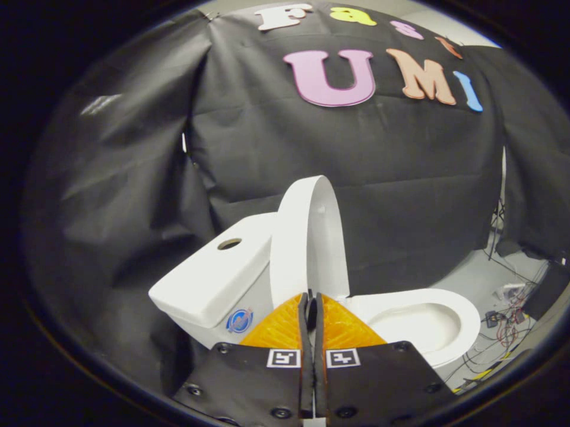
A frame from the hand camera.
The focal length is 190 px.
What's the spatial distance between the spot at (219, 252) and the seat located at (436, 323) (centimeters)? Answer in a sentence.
The spot at (219, 252) and the seat located at (436, 323) are 55.7 centimeters apart.

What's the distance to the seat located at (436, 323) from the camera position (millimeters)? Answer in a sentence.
The seat located at (436, 323) has a depth from the camera of 311 millimeters.

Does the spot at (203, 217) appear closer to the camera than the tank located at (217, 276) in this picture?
No.

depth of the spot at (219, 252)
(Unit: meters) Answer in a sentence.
The distance between the lens and the spot at (219, 252) is 0.289 meters.

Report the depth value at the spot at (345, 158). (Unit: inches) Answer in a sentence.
The z-distance from the camera to the spot at (345, 158) is 23.1 inches.

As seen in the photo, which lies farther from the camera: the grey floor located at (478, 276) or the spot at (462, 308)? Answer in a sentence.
Comparing the spot at (462, 308) and the grey floor located at (478, 276), the more distant object is the grey floor located at (478, 276).

